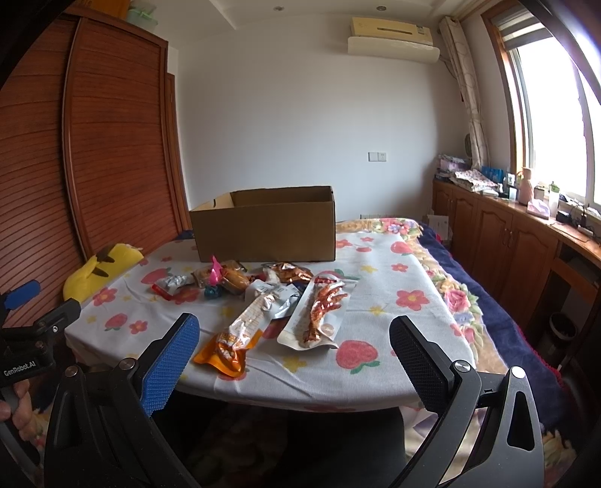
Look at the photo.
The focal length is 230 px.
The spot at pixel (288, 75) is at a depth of 1.70 m.
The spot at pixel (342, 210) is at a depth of 2.18 m.
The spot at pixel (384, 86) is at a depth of 1.63 m.
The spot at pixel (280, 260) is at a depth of 0.48 m.
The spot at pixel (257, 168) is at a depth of 2.11 m.
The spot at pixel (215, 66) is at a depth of 1.68 m.
